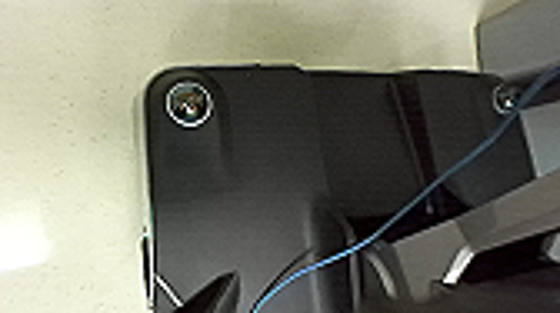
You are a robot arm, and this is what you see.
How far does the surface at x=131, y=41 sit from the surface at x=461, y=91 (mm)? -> 639mm
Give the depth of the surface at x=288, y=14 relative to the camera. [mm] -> 743mm
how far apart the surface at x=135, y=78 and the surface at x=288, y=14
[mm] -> 389mm
